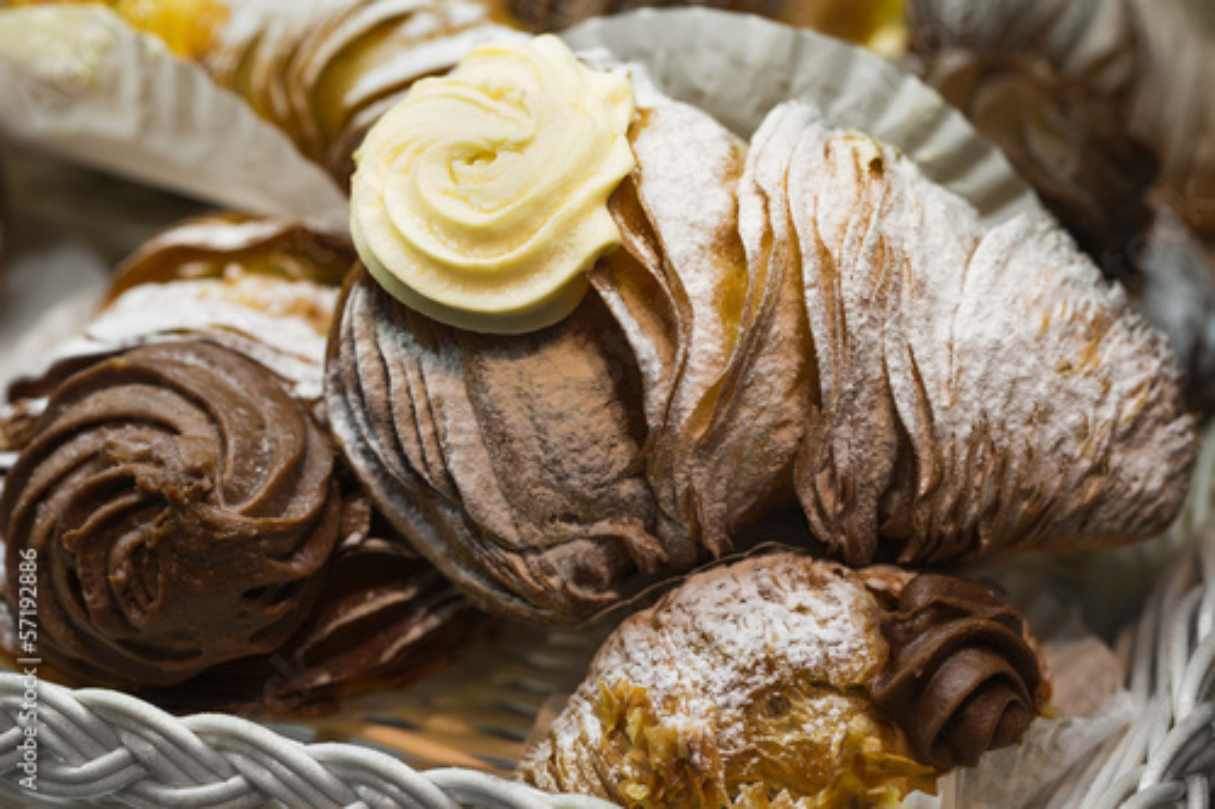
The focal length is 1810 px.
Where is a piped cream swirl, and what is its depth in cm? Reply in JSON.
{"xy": [494, 185], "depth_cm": 24.3}
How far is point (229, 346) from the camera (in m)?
0.275
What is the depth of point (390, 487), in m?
0.256
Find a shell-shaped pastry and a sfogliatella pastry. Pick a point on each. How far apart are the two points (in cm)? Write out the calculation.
Shell-shaped pastry: pixel (793, 688), depth ≈ 23.5 cm
Sfogliatella pastry: pixel (727, 351), depth ≈ 24.2 cm
Gap in the image plane ≈ 4.5 cm
Depth gap = 24.2 - 23.5 = 0.7 cm
Straight-line distance = √(gap in the image plane² + depth gap²) = √(4.5² + 0.7²) = 4.6 cm
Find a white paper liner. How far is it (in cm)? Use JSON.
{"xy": [820, 76], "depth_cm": 27.7}
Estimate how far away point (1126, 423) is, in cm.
25.7
